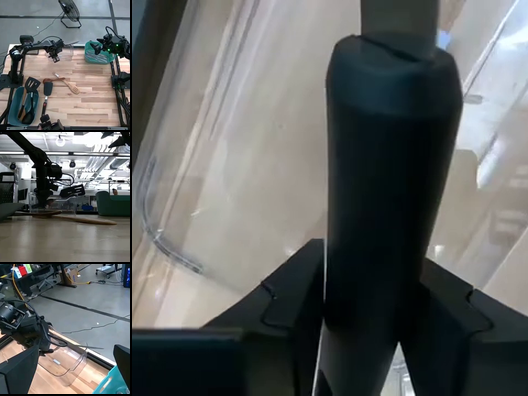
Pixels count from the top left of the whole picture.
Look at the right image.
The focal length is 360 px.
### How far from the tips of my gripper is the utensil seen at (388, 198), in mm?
I'd put it at 58 millimeters.

